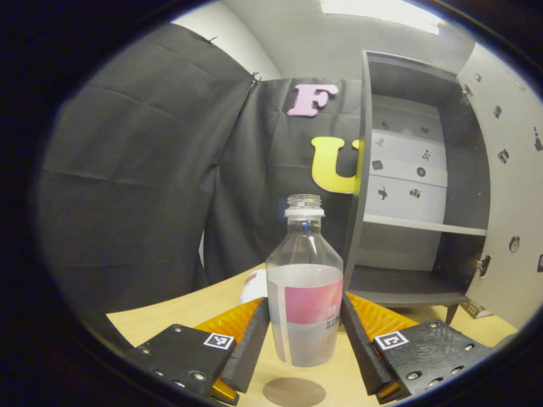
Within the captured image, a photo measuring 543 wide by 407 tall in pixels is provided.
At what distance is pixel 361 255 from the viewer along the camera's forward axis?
556 millimetres

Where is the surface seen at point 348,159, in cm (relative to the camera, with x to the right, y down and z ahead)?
(37.2, -25.1, 81.2)

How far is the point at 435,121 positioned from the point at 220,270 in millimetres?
1533

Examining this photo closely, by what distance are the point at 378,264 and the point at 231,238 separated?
0.778 metres

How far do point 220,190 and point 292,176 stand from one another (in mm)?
434

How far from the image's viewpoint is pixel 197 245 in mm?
954

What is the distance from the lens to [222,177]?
3.439 ft

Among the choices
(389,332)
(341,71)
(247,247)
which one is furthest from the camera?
(341,71)

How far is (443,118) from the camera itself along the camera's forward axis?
0.439 m

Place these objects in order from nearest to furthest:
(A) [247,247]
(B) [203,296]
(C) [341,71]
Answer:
(B) [203,296]
(A) [247,247]
(C) [341,71]

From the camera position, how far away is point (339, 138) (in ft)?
2.768

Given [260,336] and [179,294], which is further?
[179,294]

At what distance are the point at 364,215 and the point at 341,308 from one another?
0.266 metres

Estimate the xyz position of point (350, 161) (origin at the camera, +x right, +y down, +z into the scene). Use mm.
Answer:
(381, -237, 806)

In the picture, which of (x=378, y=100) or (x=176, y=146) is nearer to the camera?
(x=378, y=100)

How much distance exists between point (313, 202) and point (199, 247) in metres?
1.012

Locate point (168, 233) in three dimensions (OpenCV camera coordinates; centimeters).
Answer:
(-52.6, 16.6, 80.0)

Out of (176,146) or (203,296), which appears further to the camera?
(176,146)

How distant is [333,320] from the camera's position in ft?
0.316

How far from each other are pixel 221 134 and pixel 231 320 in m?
1.134

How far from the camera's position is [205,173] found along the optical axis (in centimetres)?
98.6

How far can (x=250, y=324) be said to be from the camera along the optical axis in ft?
0.295

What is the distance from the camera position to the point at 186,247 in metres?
0.890
